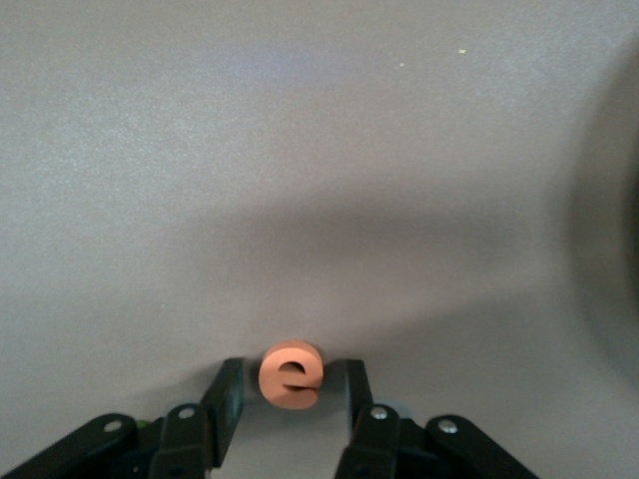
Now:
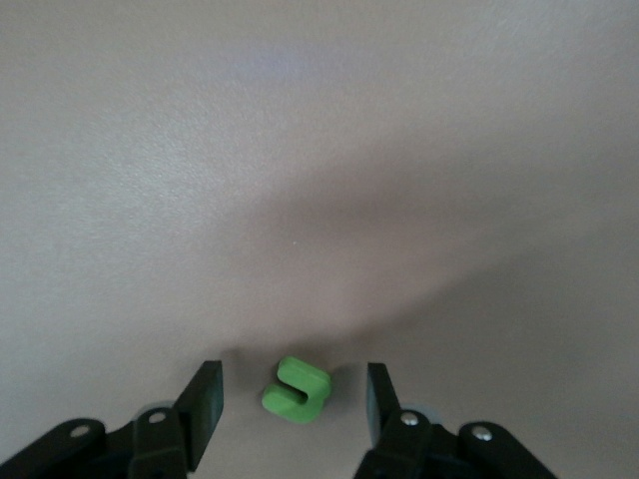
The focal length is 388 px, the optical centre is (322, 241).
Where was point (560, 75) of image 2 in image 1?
[457, 185]
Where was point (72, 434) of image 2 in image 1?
on the gripper
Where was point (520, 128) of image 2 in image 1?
[411, 229]
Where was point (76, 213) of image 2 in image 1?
out of view
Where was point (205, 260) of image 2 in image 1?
[63, 307]
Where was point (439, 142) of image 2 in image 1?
[328, 228]
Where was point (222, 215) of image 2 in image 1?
[89, 263]
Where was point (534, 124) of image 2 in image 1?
[425, 227]
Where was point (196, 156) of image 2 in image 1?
[70, 197]
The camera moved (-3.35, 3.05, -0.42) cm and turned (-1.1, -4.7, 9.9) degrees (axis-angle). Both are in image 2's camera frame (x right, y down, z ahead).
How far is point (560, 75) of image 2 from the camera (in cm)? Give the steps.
Match in image 1: (457, 185)
Lens distortion: small
Corrected for the turn = (457, 185) rotated by (1.1, 4.7, -9.9) degrees = (481, 149)
Disparity in x = 481 − 560 = -79 px
Pixels from centre = 481 − 322 = 159 px
Depth = (focal length × move right − pixels from centre × move ahead) ÷ disparity = (388 × (-3.35) − 159 × (-0.42)) ÷ (-79) = (-1299.8 − (-66.78)) ÷ (-79) = -1233.02 ÷ (-79) = 15.6 cm
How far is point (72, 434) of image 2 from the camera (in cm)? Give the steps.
Match in image 1: it moves with the camera, so can't triangulate
Estimated depth ≈ 10.3 cm
